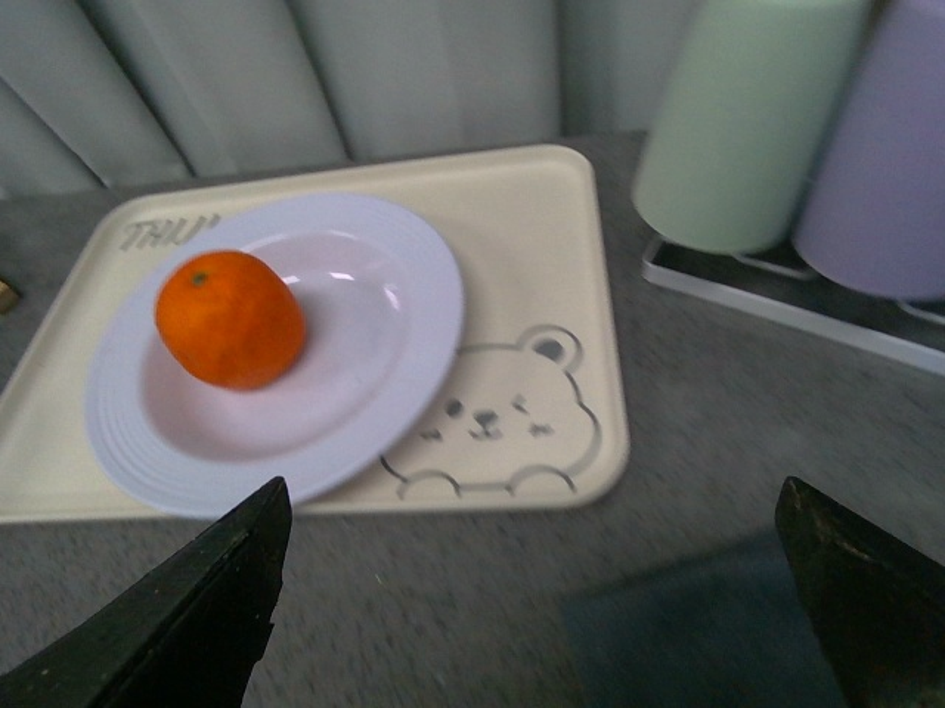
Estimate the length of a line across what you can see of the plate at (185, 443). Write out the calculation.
True size ≈ 21.8 cm
Edge pixels: (99, 462), (449, 250)
Size in the image = √((449 - 99)² + (462 - 250)²) = 409 px
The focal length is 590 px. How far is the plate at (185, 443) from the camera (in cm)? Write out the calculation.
Depth = focal length · true size / size in the image = 590 · 21.8 / 409 = 31.4 cm
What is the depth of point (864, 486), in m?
0.26
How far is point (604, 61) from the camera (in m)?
0.42
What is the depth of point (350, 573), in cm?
28.0
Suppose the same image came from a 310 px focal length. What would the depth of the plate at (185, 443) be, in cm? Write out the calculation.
Depth = focal length · true size / size in the image = 310 · 21.8 / 409 = 16.5 cm
